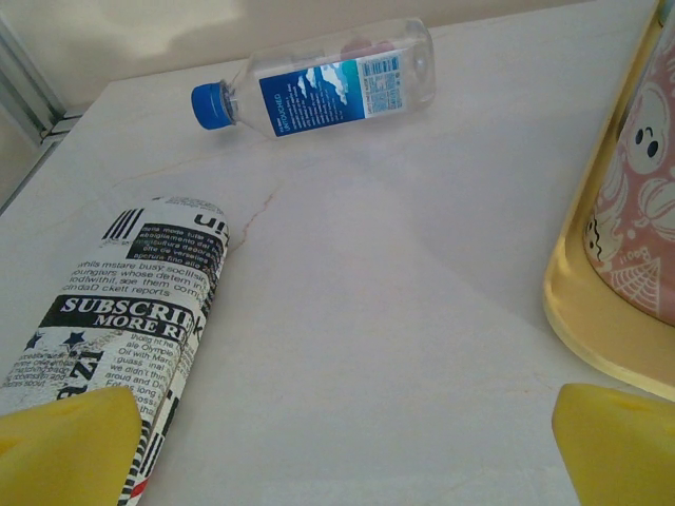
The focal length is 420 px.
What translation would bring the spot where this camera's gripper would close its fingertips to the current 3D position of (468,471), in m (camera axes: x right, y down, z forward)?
(0.043, 0.040, 0.047)

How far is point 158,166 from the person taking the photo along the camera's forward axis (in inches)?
12.02

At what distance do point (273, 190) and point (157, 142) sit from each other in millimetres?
131

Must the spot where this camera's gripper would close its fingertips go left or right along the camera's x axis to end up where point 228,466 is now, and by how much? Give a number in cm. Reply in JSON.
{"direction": "left", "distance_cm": 4.3}

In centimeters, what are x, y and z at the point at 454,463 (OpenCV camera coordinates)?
(4.0, 7.4, 14.3)

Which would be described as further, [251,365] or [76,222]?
[76,222]

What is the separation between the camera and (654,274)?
15.4 cm

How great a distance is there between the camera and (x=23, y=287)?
24.0 centimetres

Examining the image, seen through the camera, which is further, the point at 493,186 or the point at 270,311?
the point at 493,186

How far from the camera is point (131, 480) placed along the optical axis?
140mm

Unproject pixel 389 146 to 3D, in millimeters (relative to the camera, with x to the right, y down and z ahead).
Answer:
(34, -70, 274)

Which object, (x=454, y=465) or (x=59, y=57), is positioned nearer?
(x=454, y=465)

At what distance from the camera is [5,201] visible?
0.341 meters

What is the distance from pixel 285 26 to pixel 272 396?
0.362 meters

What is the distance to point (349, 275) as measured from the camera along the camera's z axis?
20.7 centimetres

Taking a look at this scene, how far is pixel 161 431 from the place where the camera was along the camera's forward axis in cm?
15.8

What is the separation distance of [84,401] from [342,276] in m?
0.137

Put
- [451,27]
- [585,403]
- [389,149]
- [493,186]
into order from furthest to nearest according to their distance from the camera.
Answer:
1. [451,27]
2. [389,149]
3. [493,186]
4. [585,403]

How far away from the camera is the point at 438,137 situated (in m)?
0.272

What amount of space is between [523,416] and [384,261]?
93 millimetres

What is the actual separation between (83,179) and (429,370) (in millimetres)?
289

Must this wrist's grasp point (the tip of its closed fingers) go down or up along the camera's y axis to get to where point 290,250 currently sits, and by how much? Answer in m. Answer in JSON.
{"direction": "up", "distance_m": 0.036}

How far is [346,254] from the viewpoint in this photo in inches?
8.55

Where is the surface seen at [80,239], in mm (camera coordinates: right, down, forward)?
(-163, -8, 261)

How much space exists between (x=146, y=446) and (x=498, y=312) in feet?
0.488

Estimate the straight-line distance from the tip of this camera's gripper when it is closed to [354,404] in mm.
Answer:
74

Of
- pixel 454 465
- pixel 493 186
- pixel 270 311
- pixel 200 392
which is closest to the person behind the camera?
pixel 454 465
